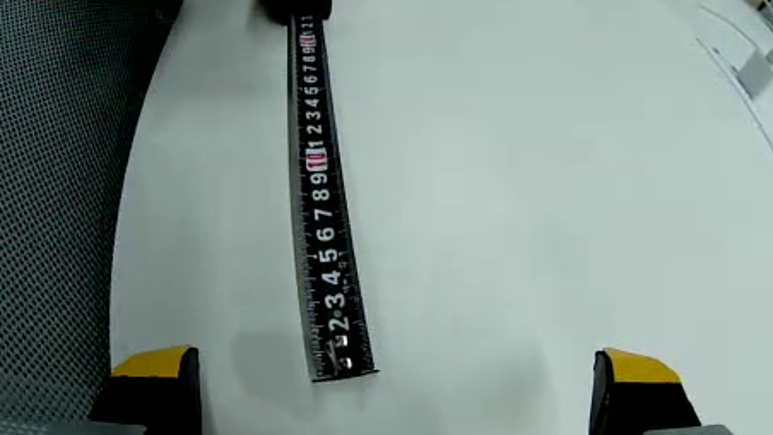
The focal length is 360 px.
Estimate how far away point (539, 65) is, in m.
0.238
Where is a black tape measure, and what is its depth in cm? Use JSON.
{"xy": [337, 339], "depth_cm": 12.7}
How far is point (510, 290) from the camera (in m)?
0.155
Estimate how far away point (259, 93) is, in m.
0.208
